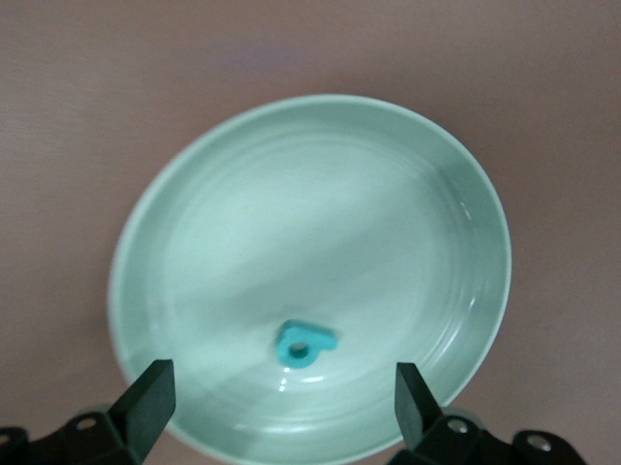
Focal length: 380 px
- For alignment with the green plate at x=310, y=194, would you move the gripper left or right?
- Right
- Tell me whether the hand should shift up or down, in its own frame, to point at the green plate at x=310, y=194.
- Up
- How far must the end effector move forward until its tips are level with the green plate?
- 0.031m
